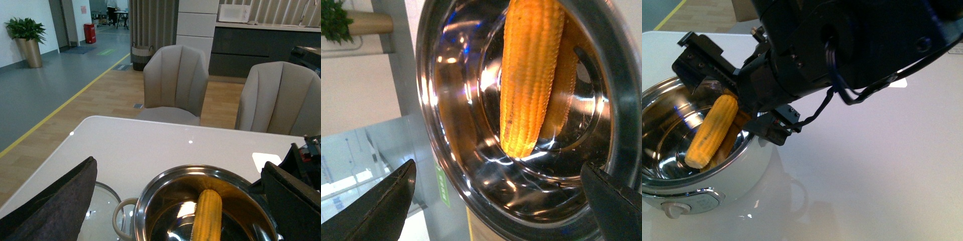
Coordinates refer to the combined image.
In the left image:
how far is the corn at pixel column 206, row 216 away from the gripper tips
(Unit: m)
approx 0.285 meters
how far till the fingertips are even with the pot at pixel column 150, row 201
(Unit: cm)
About 15.3 centimeters along the axis.
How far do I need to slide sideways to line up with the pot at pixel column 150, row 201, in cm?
Approximately 2.5 centimeters to the left.
